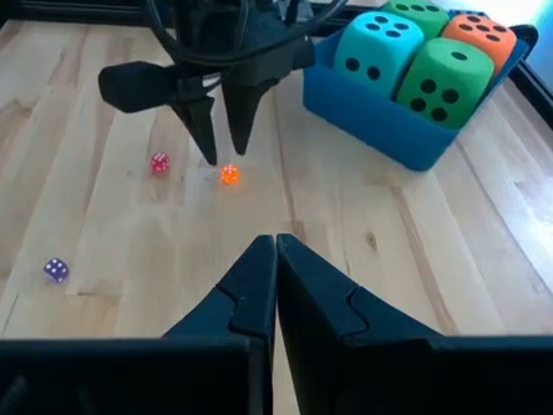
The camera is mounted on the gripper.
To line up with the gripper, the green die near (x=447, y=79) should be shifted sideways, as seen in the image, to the left.
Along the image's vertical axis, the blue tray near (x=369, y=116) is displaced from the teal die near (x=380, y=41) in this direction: down.
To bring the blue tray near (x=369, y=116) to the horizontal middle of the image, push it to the left.
